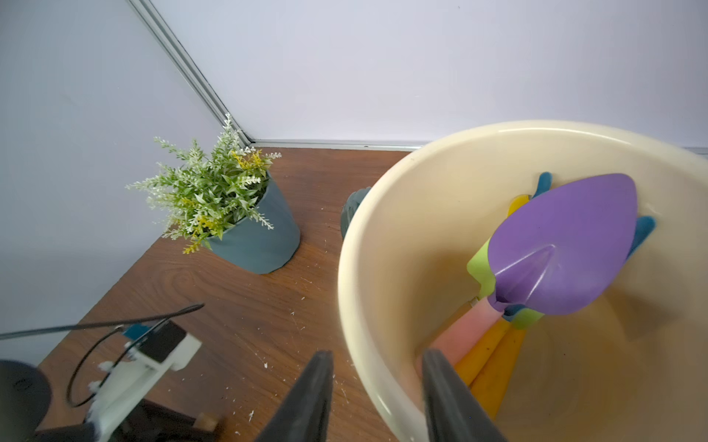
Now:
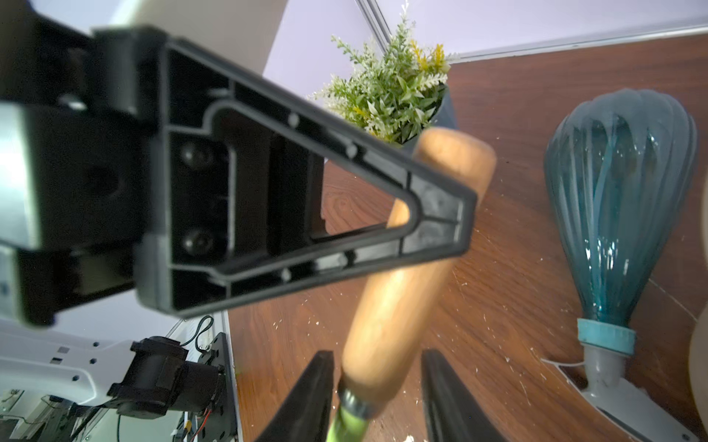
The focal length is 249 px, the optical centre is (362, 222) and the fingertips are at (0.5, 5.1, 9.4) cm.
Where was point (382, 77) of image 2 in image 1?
[210, 171]
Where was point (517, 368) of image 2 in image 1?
[339, 379]
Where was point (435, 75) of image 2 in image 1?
[253, 177]
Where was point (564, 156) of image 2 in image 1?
[345, 224]
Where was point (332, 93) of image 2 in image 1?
[158, 184]
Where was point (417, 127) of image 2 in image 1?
[245, 211]
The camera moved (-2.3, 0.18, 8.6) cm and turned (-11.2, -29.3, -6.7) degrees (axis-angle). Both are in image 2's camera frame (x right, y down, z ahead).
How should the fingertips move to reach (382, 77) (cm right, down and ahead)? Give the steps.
Match in image 1: (210, 171)
Lens distortion: small, but non-square pixels can throw off triangulation
Depth by eye: about 24.8 cm
Right of the camera: about 1.9 cm
Down from the camera: about -13.5 cm
From the fingertips = (right, down, depth) - fingertips = (1.9, -13.5, 24.8) - (0.5, 5.1, 9.4) = (1.4, -18.6, 15.4) cm
Between the fingers? no
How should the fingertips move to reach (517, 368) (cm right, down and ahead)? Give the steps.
Match in image 1: (339, 379)
Lens distortion: small
With the camera's turn undone = (339, 379) rotated by (11.2, 29.3, 6.7) degrees = (453, 329)
Shift in x = 453 - 517 = -64 px
Pixels from centre = 453 - 362 = 91 px
Depth = (focal length * move right - pixels from centre * move ahead) / shift = (249 * (-2.3) - 91 * 8.6) / (-64) = (-572.7 - 782.6) / (-64) = -1355.3 / (-64) = 21.2 cm
Right of the camera: about 13.2 cm
Down from the camera: about 11.7 cm
From the fingertips = (right, down, depth) - fingertips = (13.2, 11.7, 21.2) - (0.5, 5.1, 9.4) = (12.7, 6.6, 11.8) cm
Between the fingers? no
